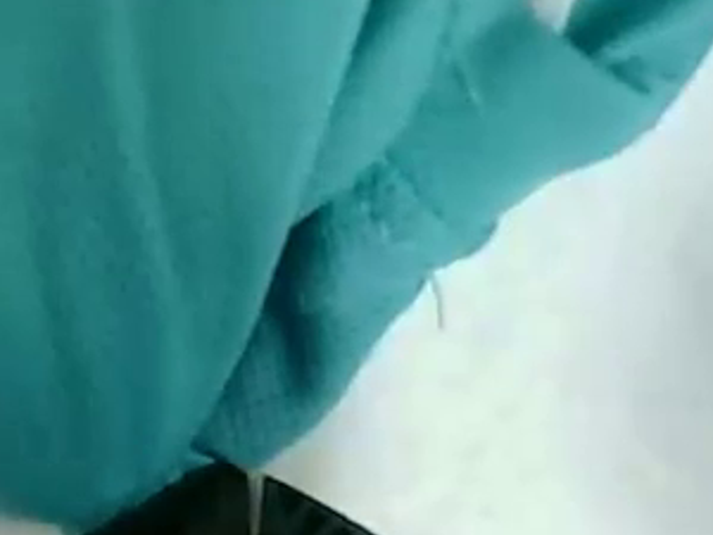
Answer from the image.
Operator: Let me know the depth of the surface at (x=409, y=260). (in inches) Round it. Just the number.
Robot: 4
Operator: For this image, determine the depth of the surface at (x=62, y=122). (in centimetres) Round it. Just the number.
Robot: 11
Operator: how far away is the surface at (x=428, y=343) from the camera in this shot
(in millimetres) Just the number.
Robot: 118
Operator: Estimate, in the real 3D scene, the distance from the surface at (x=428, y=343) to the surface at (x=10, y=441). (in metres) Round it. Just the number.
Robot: 0.05
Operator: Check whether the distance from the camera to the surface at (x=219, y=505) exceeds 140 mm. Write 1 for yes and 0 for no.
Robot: 0
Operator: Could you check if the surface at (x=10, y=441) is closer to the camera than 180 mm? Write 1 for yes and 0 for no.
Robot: 1
